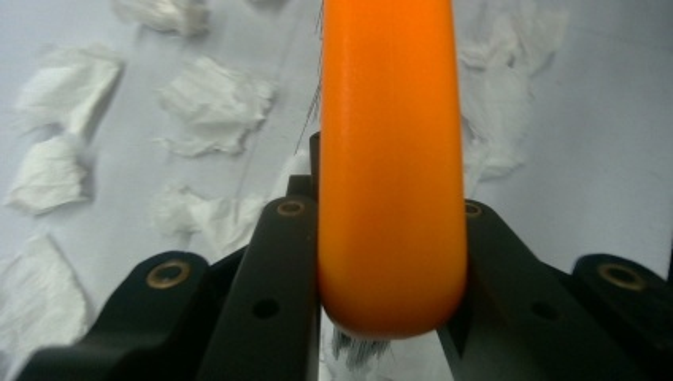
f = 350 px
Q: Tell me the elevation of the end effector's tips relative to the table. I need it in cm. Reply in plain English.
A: To bring its tips level with the table, the hand must descend 5.8 centimeters.
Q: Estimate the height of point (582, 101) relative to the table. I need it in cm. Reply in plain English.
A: Measured up from the table, point (582, 101) is at 0.0 centimeters.
